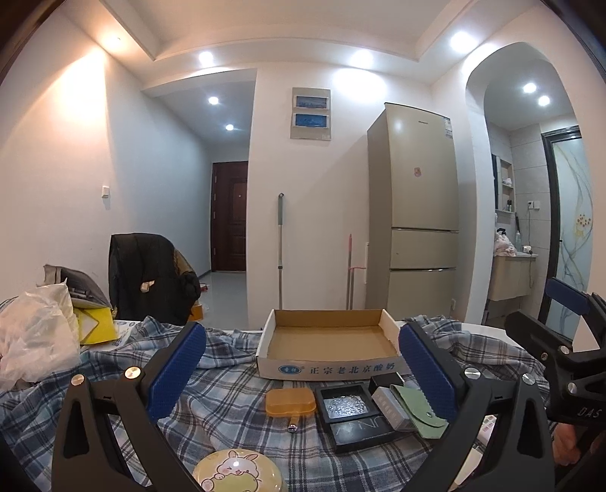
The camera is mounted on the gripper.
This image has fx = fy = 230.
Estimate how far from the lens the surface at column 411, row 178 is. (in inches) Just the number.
49.0

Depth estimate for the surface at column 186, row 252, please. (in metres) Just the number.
3.258

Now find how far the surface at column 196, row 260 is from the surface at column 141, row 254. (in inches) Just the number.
100.7

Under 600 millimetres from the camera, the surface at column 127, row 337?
Yep

